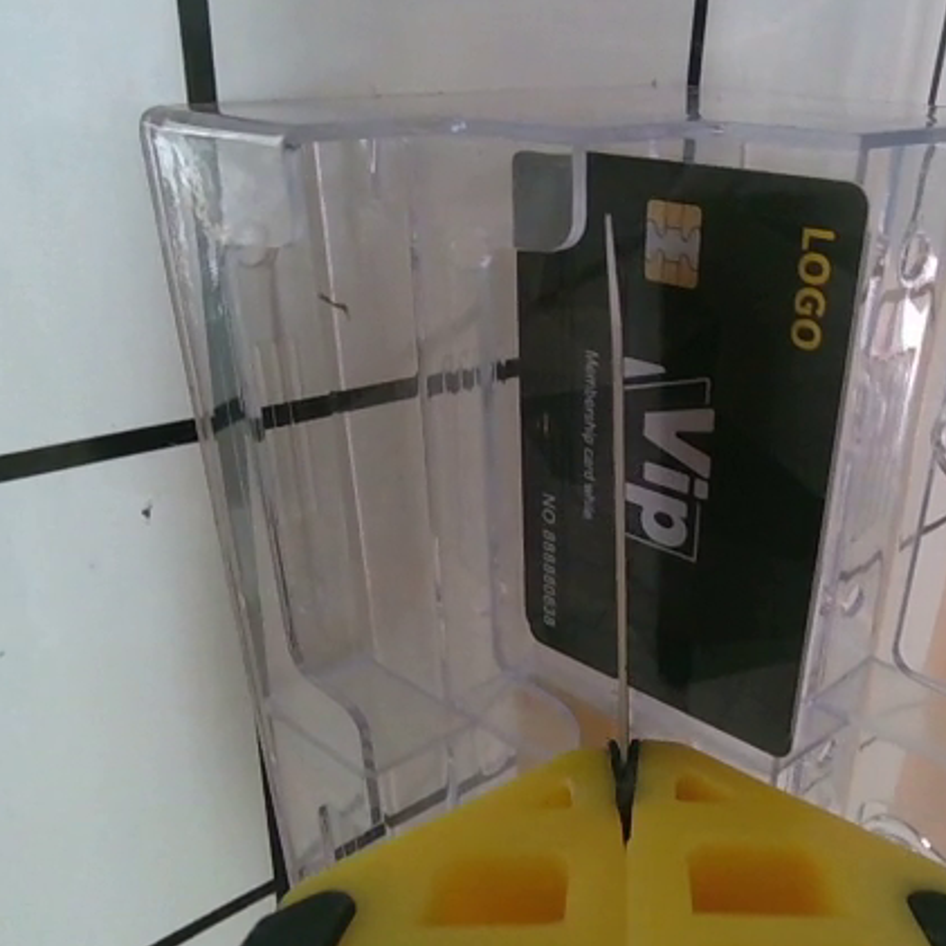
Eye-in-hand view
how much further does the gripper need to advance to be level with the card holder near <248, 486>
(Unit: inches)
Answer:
2.3 in
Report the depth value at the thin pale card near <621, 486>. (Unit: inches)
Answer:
5.4 in
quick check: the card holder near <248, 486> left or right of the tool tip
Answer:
left
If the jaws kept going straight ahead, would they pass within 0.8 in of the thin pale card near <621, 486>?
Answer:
yes
